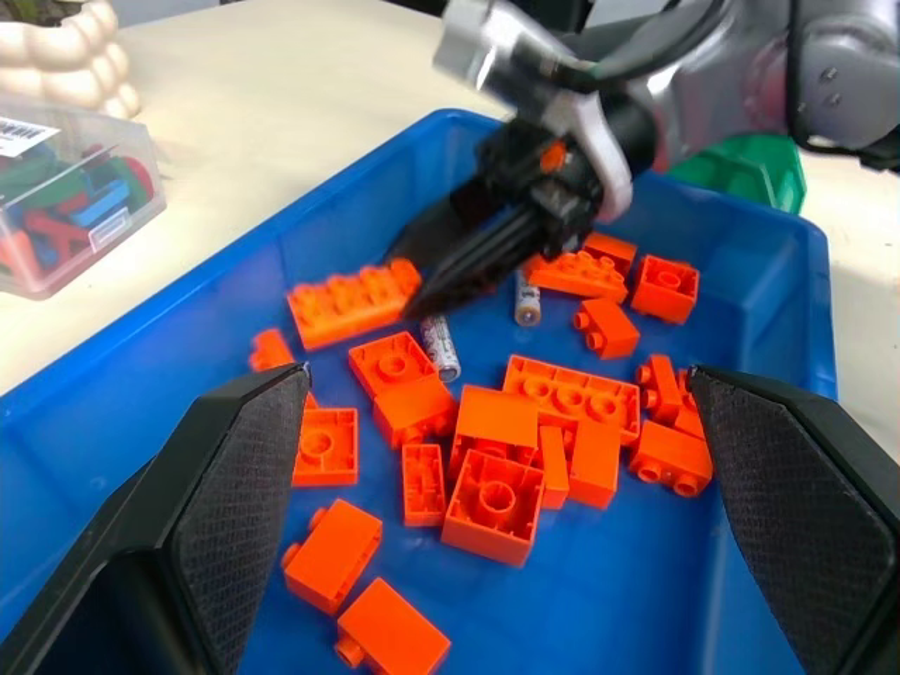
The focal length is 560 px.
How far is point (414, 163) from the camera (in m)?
0.322
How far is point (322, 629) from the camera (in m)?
0.177
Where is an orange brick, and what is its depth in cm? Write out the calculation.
Position in the image: (324, 566)
Opposite edges: (307, 537), (360, 572)
Size in pixels = √((360 − 307)² + (572 − 537)²) = 64 px
Real size ≈ 2.1 cm
Distance = focal length × real size ÷ size in pixels = 560 × 2.1 ÷ 64 = 18.4 cm
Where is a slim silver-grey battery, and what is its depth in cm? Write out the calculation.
Position in the image: (436, 329)
Opposite edges: (430, 317), (450, 380)
Size in pixels = √((450 − 430)² + (380 − 317)²) = 66 px
Real size ≈ 3.2 cm
Distance = focal length × real size ÷ size in pixels = 560 × 3.2 ÷ 66 = 27.2 cm
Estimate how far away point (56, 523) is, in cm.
18.0
